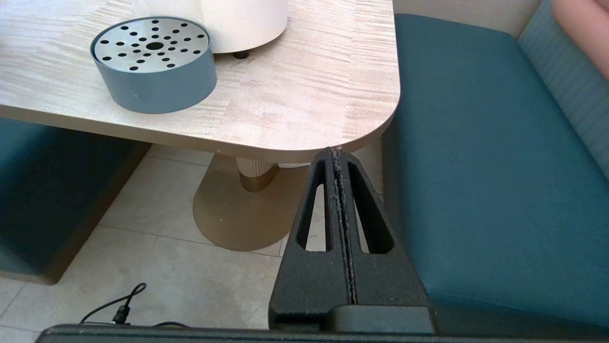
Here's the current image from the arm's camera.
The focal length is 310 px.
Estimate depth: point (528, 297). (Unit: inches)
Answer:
21.2 in
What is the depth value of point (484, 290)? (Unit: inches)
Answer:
21.3 in
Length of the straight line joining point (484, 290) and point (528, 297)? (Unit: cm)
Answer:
7.8 cm
